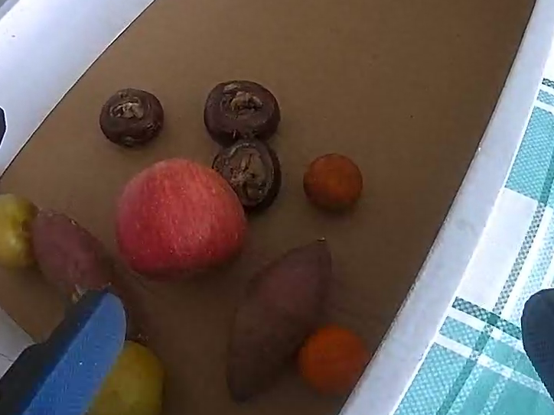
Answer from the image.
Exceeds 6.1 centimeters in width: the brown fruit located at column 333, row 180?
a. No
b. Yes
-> a.
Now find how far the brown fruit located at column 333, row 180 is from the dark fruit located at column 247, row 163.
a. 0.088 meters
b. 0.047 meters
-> b.
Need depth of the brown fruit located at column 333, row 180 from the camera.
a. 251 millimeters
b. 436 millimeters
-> a.
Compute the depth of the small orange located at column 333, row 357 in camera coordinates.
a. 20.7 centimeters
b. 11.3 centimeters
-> a.
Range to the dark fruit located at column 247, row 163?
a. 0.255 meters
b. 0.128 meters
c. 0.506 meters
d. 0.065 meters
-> a.
